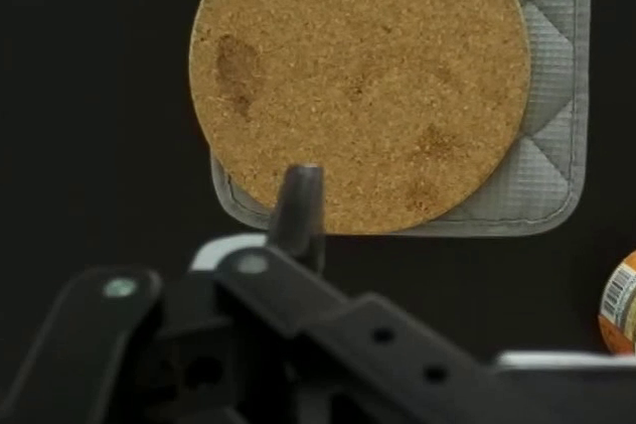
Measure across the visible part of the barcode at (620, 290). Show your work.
True size ≈ 2.8 cm
Edge pixels: (609, 317), (630, 268)
Size in the image = √((630 − 609)² + (317 − 268)²) = 53 px
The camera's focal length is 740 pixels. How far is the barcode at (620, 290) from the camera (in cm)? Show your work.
Depth = focal length × true size / size in the image = 740 × 2.8 / 53 = 39.1 cm
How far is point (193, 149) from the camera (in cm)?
40.8
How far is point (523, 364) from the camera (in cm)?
9.3
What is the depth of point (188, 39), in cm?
40.6
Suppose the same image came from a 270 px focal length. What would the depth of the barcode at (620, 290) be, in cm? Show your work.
Depth = focal length × true size / size in the image = 270 × 2.8 / 53 = 14.3 cm
